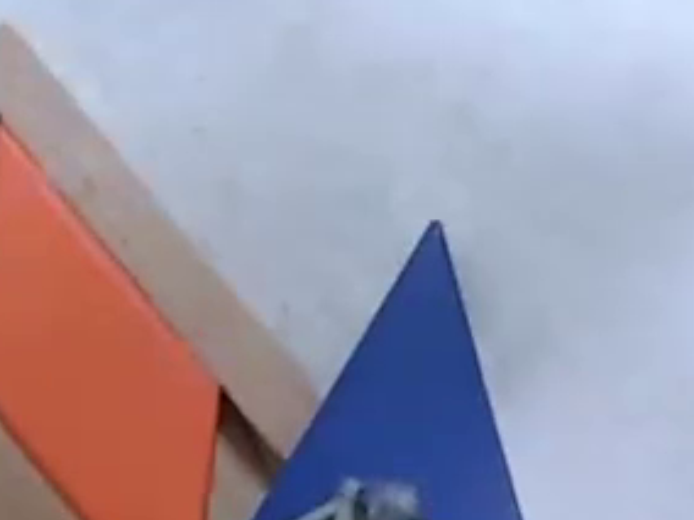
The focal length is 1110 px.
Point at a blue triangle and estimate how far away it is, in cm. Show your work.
Location: (401, 416)
Endpoints: (332, 385), (514, 495)
Size in pixels = sqrt((514 - 332)^2 + (495 - 385)^2) = 213 px
True size: about 2.9 cm
Depth = focal length * true size / size in pixels = 1110 * 2.9 / 213 = 15.1 cm
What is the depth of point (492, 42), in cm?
16.6
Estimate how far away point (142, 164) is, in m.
0.16
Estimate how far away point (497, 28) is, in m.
0.17
